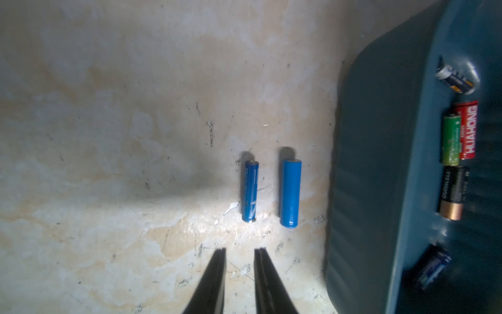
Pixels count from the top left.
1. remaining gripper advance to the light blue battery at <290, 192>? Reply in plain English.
The along-axis distance from the fingertips to the light blue battery at <290, 192> works out to 4.2 centimeters.
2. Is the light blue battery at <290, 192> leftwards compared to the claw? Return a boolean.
false
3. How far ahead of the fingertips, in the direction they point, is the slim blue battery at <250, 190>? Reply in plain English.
Looking down the gripper's axis, the fingertips are behind the slim blue battery at <250, 190> by 4.0 centimeters.
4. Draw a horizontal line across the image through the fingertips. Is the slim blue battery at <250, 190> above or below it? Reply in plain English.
In the image, the slim blue battery at <250, 190> is above the fingertips.
